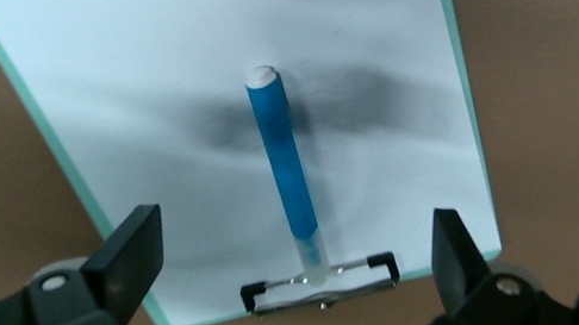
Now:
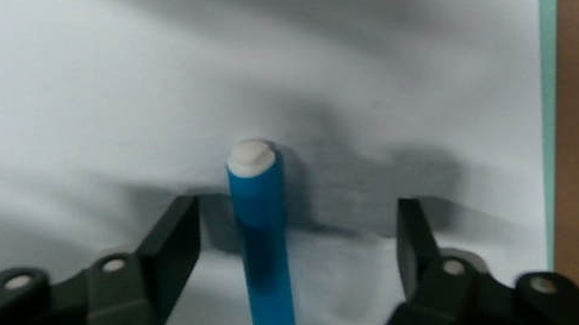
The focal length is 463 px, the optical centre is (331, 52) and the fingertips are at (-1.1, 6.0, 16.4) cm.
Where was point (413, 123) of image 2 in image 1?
[363, 43]
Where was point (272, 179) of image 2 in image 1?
[276, 90]
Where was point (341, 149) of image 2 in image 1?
[318, 65]
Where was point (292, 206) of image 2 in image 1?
[293, 108]
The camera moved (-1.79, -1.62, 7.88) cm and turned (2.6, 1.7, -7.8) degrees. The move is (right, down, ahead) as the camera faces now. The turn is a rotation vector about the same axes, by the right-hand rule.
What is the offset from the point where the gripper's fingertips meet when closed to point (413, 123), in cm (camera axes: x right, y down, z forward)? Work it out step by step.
In image 1: (363, 43)
Lens distortion: small
Corrected for the turn = (363, 43) rotated by (-2.6, -1.7, 7.8) degrees = (349, 67)
Parallax in x = 349 - 413 = -64 px
Pixels from centre = 349 - 331 = 18 px
Depth = (focal length * move right - pixels from centre * move ahead) / parallax = (463 * (-1.79) - 18 * 7.88) / (-64) = (-828.77 - 141.84) / (-64) = -970.61 / (-64) = 15.2 cm
Right of the camera = (x - centre x) * depth / focal length = (413 - 331) * 15.2 / 463 = 2.7 cm
Down from the camera = (y - centre y) * depth / focal length = (123 - 52) * 15.2 / 463 = 2.3 cm
Offset = (right, down, depth) - fingertips = (2.7, 2.3, 15.2) - (-1.1, 6.0, 16.4) = (3.8, -3.7, -1.2) cm
Between the fingers? no
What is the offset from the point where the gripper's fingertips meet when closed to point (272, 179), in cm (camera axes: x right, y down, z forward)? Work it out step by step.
In image 1: (276, 90)
Lens distortion: small
Corrected for the turn = (276, 90) rotated by (-2.6, -1.7, 7.8) degrees = (256, 103)
Parallax in y = 103 - 179 = -76 px
Pixels from centre = 103 - 52 = 51 px
Depth = (focal length * move down - pixels from centre * move ahead) / parallax = (463 * (-1.62) - 51 * 7.88) / (-76) = (-750.06 - 401.88) / (-76) = -1151.94 / (-76) = 15.2 cm
Right of the camera = (x - centre x) * depth / focal length = (272 - 331) * 15.2 / 463 = -1.9 cm
Down from the camera = (y - centre y) * depth / focal length = (179 - 52) * 15.2 / 463 = 4.2 cm
Offset = (right, down, depth) - fingertips = (-1.9, 4.2, 15.2) - (-1.1, 6.0, 16.4) = (-0.8, -1.8, -1.2) cm
Between the fingers? no
